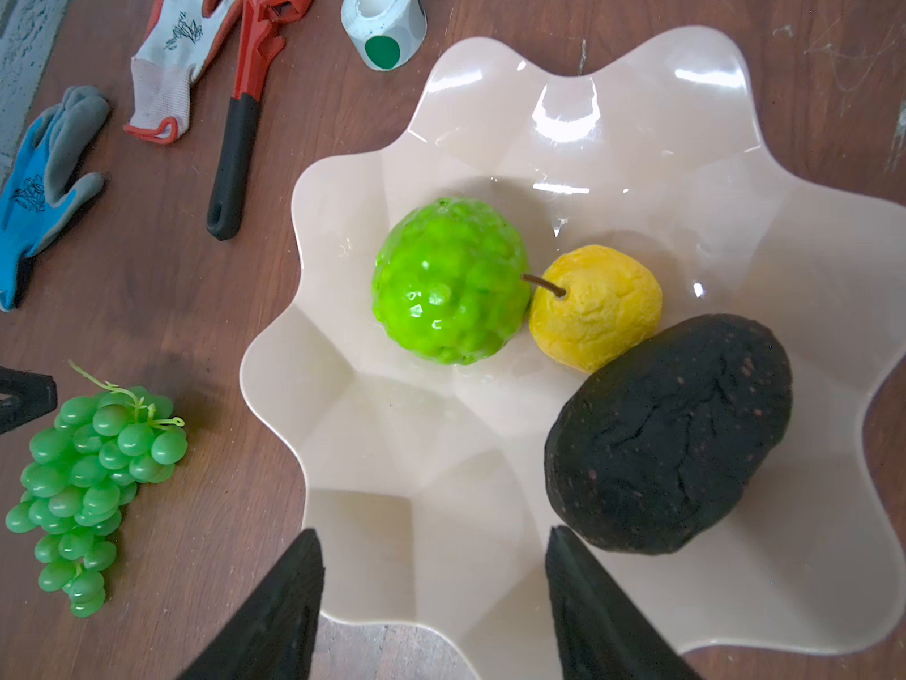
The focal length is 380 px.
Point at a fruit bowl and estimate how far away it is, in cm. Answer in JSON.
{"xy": [624, 157], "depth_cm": 17.4}
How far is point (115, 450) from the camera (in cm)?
24.1
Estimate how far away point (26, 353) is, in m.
0.37
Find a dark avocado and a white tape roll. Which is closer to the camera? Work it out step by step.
Dark avocado: at (662, 437), depth ≈ 11.8 cm
White tape roll: at (383, 24), depth ≈ 24.8 cm
Depths: 11.8 < 24.8
Closer: dark avocado
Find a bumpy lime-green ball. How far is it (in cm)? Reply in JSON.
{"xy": [451, 291], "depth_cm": 14.9}
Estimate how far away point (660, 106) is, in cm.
15.7
